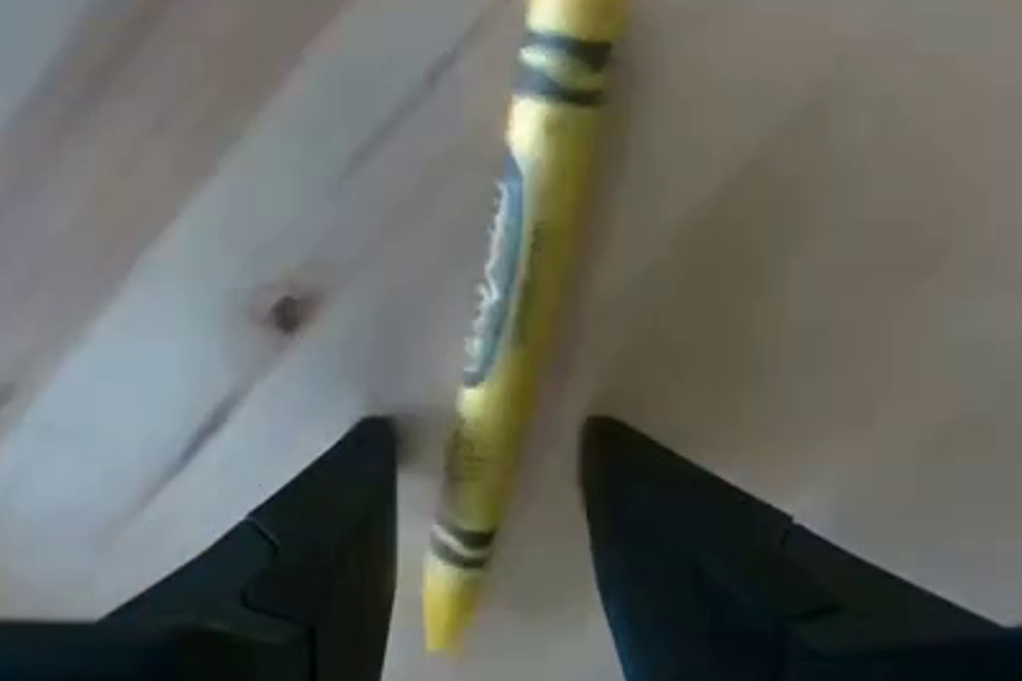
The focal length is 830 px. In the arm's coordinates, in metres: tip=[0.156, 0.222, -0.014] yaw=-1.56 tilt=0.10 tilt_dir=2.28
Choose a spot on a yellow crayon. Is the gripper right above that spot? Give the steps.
Yellow crayon: at (505, 288)
Going straight down, the gripper lands at: (504, 461)
Gap right in the picture ≈ -0.001 m
Gap up in the picture ≈ 0.027 m
Picture right, in the arm's axes = (cos(yaw), sin(yaw)) = (cos(-1.56), sin(-1.56)) = (0.011, -1.000)
Picture up, in the arm's axes = (-sin(yaw), cos(yaw)) = (1.000, 0.011)
Move = gap right · picture right + gap up · picture up = -0.001 · (0.011, -1.000) + 0.027 · (1.000, 0.011) = (0.027, 0.001) m
Target = tip + move = (0.156, 0.222) + (0.027, 0.001) = (0.183, 0.223) m
Distance to move = √(0.027² + 0.001²) = 0.027 m
Lined up (within 0.02 m)? 0.027 ≥ 0.02, so no
